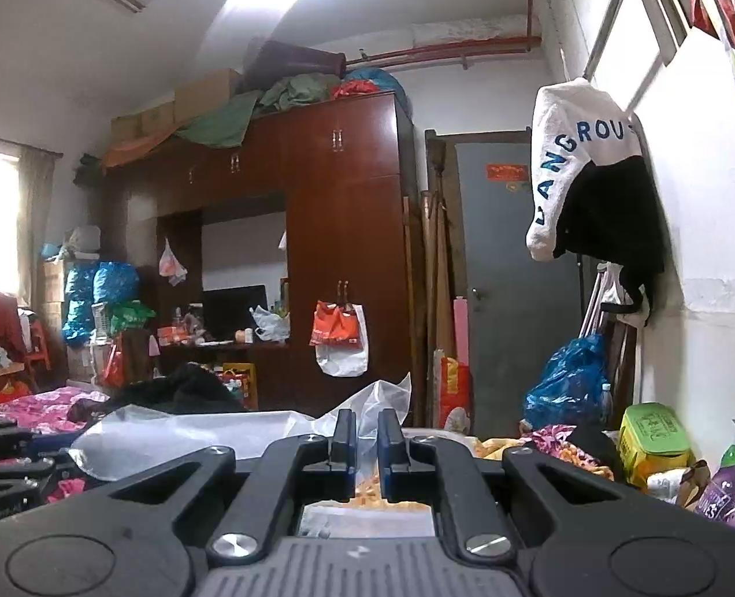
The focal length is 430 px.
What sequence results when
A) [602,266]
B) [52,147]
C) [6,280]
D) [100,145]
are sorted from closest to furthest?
[602,266], [6,280], [52,147], [100,145]

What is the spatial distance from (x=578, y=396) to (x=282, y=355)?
1837 mm

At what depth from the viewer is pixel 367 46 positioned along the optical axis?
114.91 inches

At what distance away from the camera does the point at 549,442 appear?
117.1 centimetres

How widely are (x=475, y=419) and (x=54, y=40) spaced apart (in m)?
4.220

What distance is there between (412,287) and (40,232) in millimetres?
3139

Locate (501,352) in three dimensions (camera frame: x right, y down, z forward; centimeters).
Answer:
(84.8, 33.9, 261.7)

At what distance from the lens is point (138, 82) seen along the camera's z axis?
3.154 meters

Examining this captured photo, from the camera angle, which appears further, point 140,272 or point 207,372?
point 140,272

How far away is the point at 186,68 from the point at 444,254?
271.5cm

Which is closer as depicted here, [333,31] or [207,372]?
[207,372]

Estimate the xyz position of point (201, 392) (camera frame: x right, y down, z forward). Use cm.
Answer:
(-60.2, 33.6, 145.3)

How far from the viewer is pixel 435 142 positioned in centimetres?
289.5

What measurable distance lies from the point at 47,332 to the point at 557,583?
152.25 inches

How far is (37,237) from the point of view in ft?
9.344

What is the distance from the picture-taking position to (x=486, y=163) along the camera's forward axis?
2.623 meters

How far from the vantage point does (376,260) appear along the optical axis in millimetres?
2516

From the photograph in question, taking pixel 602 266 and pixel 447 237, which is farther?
pixel 447 237

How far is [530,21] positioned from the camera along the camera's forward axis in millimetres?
2217

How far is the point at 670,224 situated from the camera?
1048mm

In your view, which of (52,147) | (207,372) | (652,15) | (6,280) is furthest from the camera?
(52,147)

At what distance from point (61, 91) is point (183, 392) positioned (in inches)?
137.65

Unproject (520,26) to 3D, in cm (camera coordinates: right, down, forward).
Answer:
(111.2, -200.4, 254.5)
